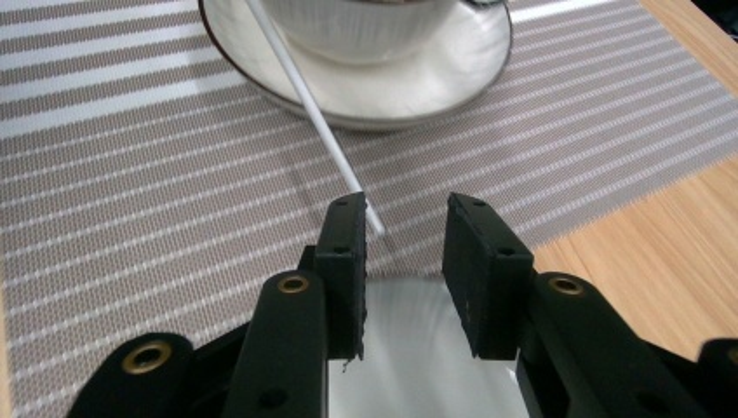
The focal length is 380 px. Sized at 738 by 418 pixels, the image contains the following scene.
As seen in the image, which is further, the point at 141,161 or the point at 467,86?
the point at 467,86

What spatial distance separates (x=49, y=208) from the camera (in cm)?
17.1

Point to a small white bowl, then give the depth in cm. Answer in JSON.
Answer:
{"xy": [366, 26], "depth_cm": 16.6}

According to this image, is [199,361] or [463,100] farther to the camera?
[463,100]

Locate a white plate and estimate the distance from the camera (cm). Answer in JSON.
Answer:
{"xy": [409, 349], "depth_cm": 15.0}

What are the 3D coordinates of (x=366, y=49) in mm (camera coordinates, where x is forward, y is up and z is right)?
(181, 76, -1)

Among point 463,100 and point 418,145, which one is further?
point 418,145

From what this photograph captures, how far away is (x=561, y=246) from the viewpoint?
0.201 meters

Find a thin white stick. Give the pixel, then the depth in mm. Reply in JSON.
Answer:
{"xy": [315, 114], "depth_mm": 171}

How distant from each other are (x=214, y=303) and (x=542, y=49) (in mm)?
267

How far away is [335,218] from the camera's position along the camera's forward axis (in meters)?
0.090

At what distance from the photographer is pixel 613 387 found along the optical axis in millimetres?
48

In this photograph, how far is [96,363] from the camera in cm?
14.7

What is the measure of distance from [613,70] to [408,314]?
247 millimetres

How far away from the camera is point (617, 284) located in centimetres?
19.5

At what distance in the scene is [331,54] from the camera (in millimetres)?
191

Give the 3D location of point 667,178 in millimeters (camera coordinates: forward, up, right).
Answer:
(232, 18, 185)

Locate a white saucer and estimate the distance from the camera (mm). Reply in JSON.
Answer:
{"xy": [453, 72], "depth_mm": 231}

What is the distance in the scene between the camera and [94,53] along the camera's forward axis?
21.2 cm

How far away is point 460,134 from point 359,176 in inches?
2.70

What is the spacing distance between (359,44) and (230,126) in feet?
0.268
